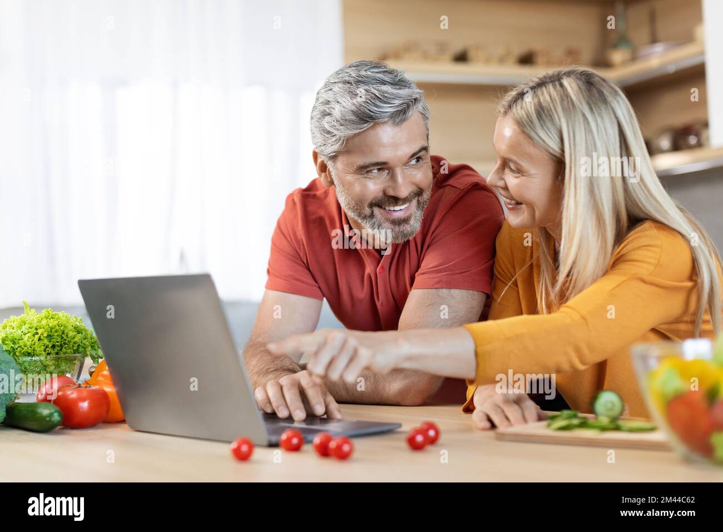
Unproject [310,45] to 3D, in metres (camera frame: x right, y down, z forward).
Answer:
(-0.19, -0.84, 3.18)

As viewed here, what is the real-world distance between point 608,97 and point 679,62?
6.11ft

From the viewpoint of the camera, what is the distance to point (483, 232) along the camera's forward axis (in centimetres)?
169

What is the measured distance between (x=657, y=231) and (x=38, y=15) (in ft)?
7.49

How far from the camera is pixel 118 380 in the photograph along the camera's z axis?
3.97 ft

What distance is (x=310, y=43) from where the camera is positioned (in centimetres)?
318

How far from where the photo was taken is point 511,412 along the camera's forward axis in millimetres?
1155

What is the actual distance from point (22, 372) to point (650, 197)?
1.05m

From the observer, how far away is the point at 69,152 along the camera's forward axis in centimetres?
282

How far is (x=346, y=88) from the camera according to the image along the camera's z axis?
5.62 feet

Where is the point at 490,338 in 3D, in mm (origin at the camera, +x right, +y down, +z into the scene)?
(170, 94, 1090)

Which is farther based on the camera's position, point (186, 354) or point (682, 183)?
point (682, 183)

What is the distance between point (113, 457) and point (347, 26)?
2.63 m

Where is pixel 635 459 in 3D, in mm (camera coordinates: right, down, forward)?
(294, 207, 892)

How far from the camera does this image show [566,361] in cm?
113

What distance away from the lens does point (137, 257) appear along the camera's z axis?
2.88m

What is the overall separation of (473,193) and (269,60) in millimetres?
1602

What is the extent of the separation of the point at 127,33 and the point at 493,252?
71.4 inches

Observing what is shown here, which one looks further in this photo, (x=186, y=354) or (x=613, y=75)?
(x=613, y=75)

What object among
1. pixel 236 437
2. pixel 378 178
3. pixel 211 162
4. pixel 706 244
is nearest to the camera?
pixel 236 437

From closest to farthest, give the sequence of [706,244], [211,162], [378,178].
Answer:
1. [706,244]
2. [378,178]
3. [211,162]

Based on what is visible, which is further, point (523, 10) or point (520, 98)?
point (523, 10)

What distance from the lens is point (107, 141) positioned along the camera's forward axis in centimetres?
287
